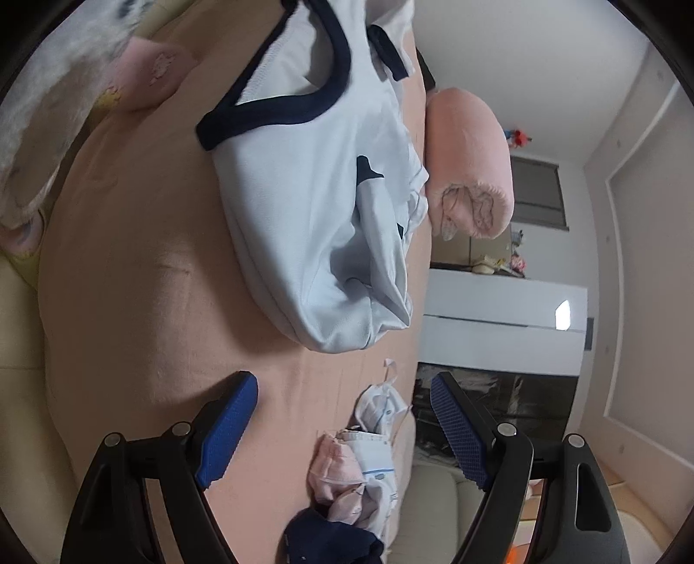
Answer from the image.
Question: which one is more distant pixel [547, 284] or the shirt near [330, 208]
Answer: Pixel [547, 284]

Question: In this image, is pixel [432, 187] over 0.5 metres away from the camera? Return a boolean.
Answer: True

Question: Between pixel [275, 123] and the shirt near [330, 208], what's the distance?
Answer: 0.050 metres

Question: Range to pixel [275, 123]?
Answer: 0.076 metres

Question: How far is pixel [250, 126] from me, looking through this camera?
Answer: 0.070 metres

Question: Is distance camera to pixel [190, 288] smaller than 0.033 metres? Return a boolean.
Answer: False

